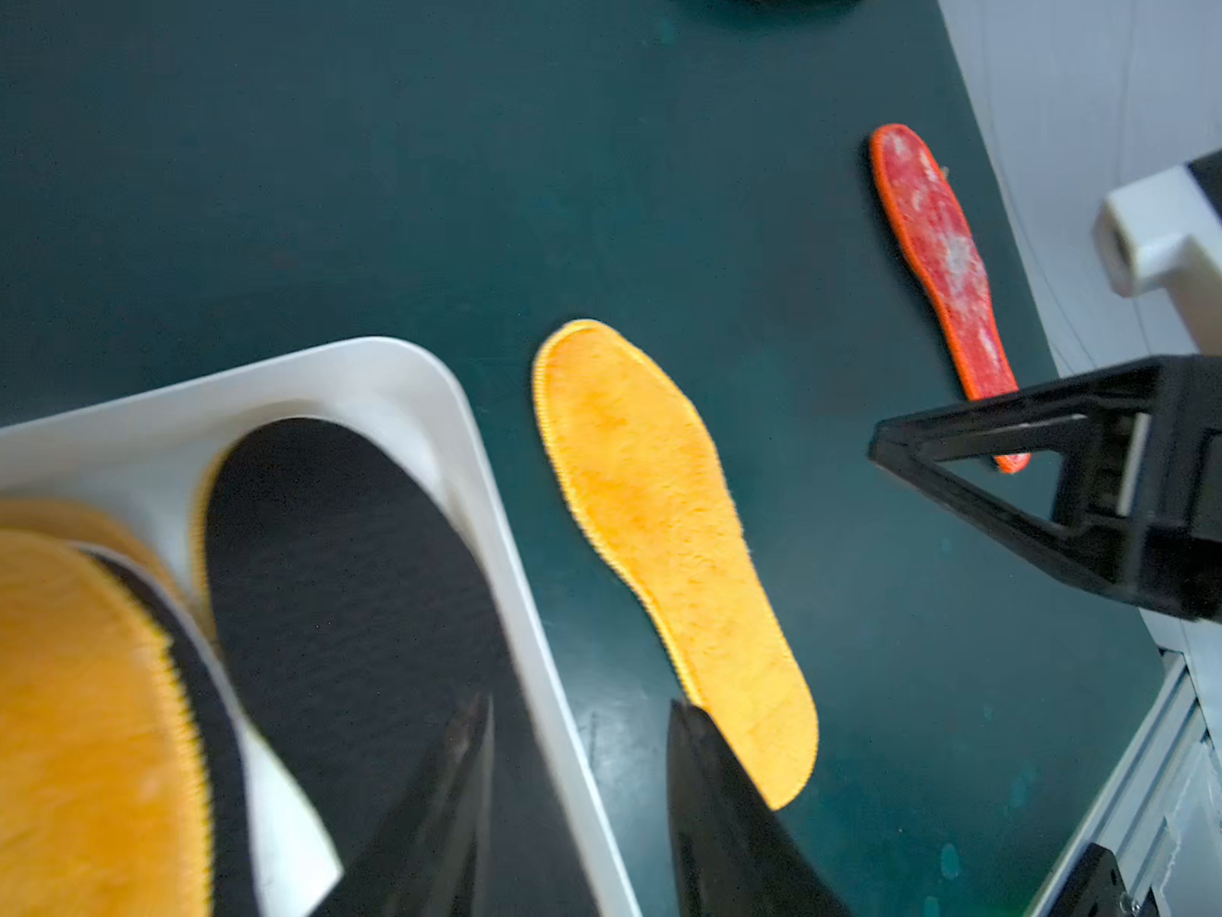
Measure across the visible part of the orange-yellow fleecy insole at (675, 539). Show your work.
Physical span ≈ 23.8 cm
Edges: (563, 327), (804, 783)
Span in pixels = √((804 - 563)² + (783 - 327)²) = 516 px
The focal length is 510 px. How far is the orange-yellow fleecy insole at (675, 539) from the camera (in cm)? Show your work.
Distance = focal length × physical span / span in pixels = 510 × 23.8 / 516 = 23.5 cm
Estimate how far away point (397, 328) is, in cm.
19.5
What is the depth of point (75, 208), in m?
0.16
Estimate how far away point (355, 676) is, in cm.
15.9
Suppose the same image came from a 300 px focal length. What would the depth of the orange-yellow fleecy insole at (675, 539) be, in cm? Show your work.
Distance = focal length × physical span / span in pixels = 300 × 23.8 / 516 = 13.8 cm
